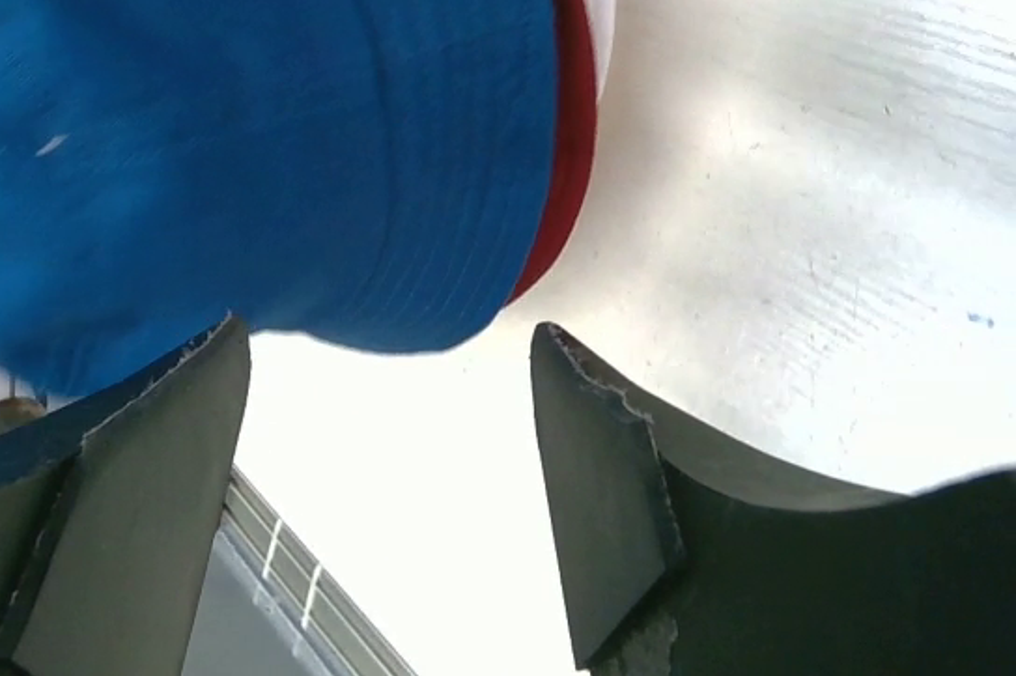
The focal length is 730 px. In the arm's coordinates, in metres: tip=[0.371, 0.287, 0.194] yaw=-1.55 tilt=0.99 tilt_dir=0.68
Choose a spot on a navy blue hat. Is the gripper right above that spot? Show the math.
Navy blue hat: at (183, 60)
Spot straight below the gripper: (720, 249)
Gap right in the picture ≈ -0.046 m
Gap up in the picture ≈ 0.056 m
Picture right, in the arm's axes = (cos(yaw), sin(yaw)) = (cos(-1.55), sin(-1.55)) = (0.021, -1.000)
Picture up, in the arm's axes = (-sin(yaw), cos(yaw)) = (1.000, 0.021)
Move = gap right × picture right + gap up × picture up = -0.046 × (0.021, -1.000) + 0.056 × (1.000, 0.021) = (0.055, 0.047) m
Target = tip + move = (0.371, 0.287) + (0.055, 0.047) = (0.426, 0.334) m
Length of the move = √(0.055² + 0.047²) = 0.072 m
Lined up (within 0.02 m)? 0.072 ≥ 0.02, so no
